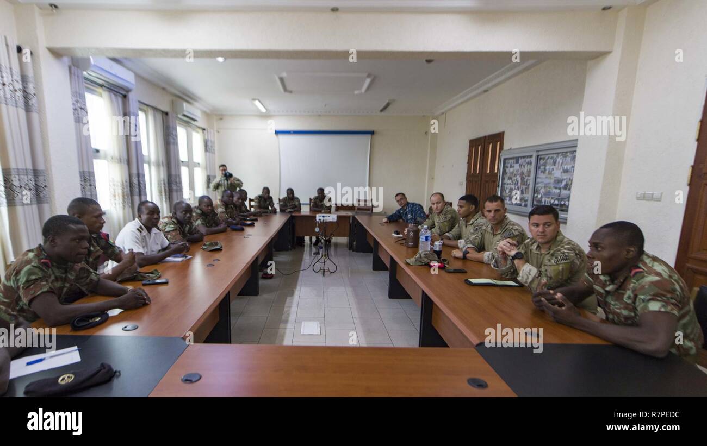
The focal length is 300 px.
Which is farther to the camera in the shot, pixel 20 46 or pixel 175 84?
pixel 175 84

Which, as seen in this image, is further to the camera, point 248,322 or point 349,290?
point 349,290

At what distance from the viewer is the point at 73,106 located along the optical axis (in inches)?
135

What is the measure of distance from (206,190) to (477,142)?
6.65 m

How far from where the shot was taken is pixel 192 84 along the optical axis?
18.1 feet

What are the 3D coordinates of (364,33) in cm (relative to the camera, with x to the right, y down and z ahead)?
(10, -183, 285)

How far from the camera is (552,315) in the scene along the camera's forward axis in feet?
4.83

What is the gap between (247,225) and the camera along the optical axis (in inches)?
184

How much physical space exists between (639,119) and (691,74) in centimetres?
44

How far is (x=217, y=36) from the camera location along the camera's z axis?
112 inches

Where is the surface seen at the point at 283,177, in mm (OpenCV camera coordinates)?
(-1988, -1290, 8375)

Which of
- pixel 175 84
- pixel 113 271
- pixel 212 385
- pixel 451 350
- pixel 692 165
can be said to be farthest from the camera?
pixel 175 84

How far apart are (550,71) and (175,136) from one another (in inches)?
252

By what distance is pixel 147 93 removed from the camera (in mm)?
5129

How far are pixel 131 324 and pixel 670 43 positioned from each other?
4247 mm

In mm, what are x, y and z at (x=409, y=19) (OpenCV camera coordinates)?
(534, -1952, 2840)

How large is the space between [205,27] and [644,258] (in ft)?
12.2

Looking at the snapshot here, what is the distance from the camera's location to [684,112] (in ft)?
7.57

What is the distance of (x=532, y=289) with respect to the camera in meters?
1.82

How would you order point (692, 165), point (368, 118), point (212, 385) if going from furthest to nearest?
1. point (368, 118)
2. point (692, 165)
3. point (212, 385)

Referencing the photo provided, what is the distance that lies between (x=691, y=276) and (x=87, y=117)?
248 inches

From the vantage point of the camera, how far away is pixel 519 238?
2508 millimetres

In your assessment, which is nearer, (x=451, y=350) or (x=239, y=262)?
(x=451, y=350)
